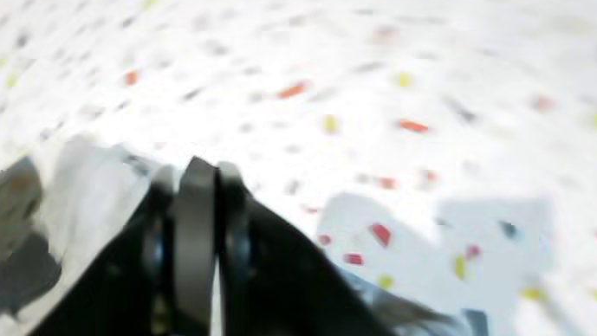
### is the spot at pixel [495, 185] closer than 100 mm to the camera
Nope.

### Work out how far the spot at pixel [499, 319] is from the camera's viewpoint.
~233 mm.

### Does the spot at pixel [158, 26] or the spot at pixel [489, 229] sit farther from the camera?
The spot at pixel [158, 26].

